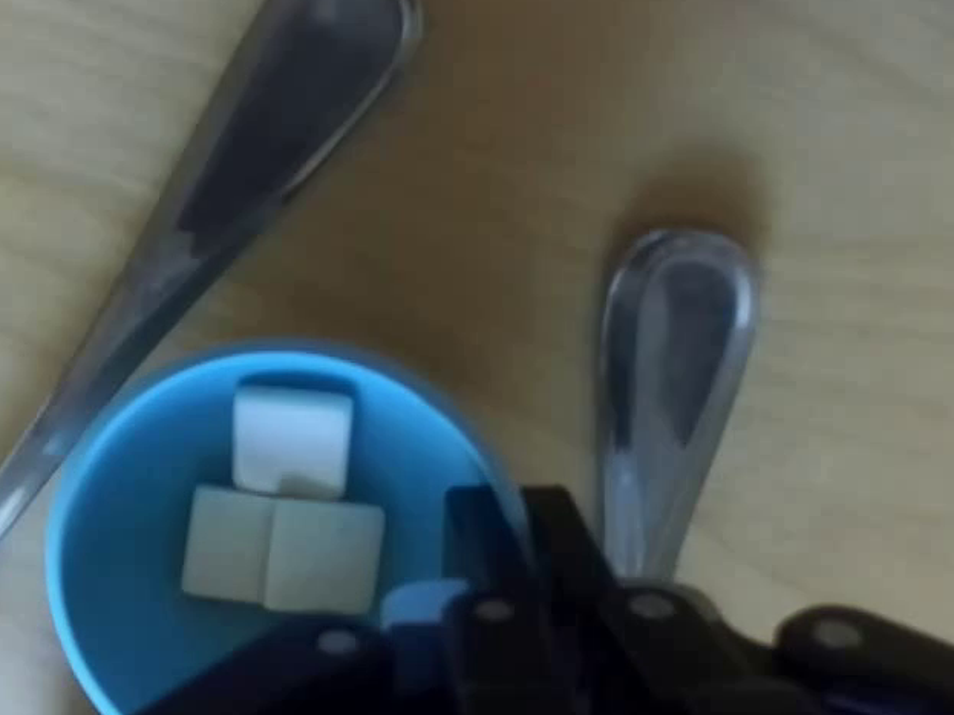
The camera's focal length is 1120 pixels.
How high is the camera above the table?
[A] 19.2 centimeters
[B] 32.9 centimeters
A
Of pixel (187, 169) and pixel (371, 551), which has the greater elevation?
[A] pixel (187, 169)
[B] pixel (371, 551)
B
